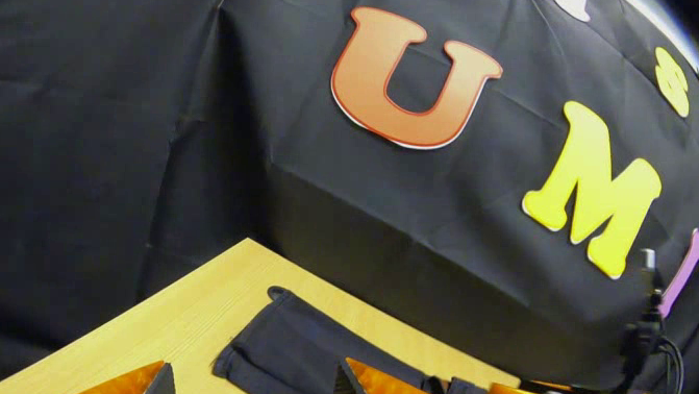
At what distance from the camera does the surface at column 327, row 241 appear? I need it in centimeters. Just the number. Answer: 65.3
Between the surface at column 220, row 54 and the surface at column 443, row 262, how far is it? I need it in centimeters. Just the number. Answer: 65.5
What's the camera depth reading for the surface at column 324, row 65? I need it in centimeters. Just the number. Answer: 62.9
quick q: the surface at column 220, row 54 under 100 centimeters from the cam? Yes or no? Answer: Yes.
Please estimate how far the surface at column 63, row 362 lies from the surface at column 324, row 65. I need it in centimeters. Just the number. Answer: 69.2
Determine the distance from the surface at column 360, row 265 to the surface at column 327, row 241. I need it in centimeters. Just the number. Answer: 8.6
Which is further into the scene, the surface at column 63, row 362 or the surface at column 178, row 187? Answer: surface at column 178, row 187
